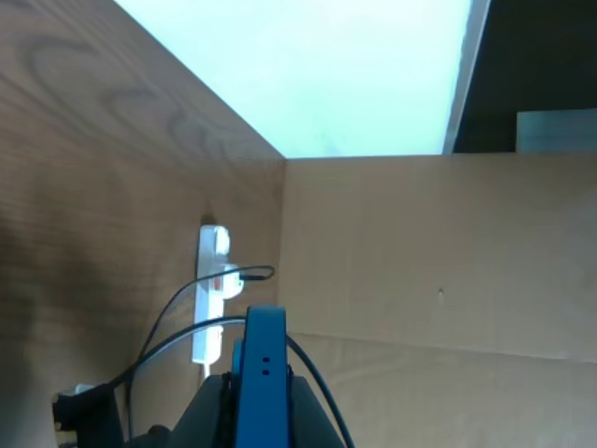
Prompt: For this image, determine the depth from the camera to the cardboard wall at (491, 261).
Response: about 985 mm

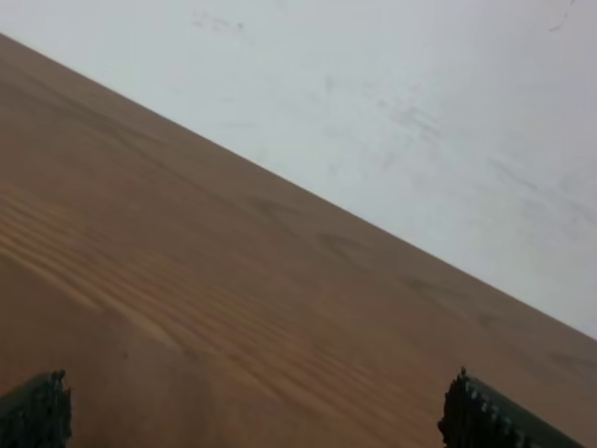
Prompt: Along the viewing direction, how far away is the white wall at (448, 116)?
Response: about 582 mm

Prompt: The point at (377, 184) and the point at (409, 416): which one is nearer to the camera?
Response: the point at (409, 416)

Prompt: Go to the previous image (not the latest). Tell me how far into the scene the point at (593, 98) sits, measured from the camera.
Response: about 954 mm

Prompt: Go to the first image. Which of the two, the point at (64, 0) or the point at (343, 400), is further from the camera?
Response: the point at (343, 400)

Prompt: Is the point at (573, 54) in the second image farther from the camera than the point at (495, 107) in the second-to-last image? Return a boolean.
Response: false

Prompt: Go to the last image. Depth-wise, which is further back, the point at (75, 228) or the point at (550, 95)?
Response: the point at (550, 95)

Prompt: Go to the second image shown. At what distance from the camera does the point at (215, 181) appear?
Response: about 542 mm

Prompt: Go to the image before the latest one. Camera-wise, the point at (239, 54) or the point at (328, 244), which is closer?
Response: the point at (239, 54)

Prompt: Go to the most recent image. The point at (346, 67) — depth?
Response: about 571 mm

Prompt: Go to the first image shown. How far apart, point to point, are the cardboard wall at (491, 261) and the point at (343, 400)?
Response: about 421 mm

